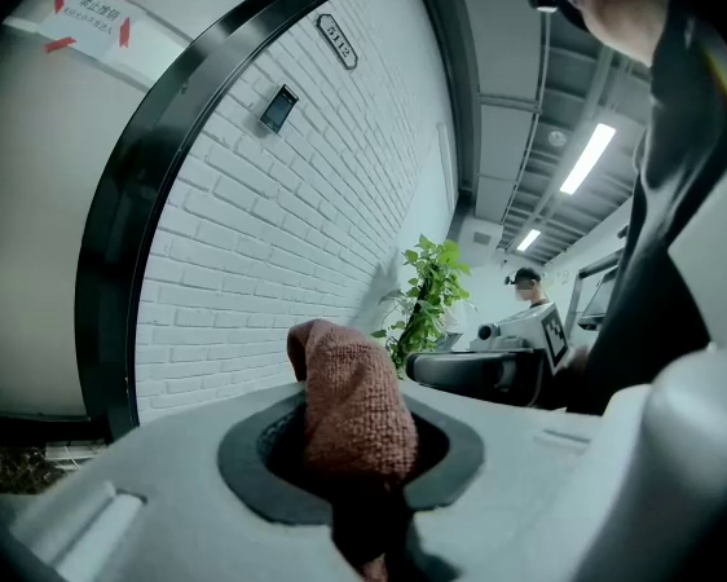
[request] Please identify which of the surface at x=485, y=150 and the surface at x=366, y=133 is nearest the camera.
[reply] the surface at x=366, y=133
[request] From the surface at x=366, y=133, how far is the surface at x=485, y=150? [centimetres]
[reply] roughly 216 cm
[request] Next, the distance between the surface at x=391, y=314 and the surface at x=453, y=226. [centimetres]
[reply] roughly 252 cm
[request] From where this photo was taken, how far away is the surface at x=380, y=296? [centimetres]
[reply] roughly 162 cm
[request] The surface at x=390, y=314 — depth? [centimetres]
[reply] roughly 200 cm
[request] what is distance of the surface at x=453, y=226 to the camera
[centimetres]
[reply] roughly 348 cm
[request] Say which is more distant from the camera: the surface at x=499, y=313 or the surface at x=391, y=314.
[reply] the surface at x=499, y=313
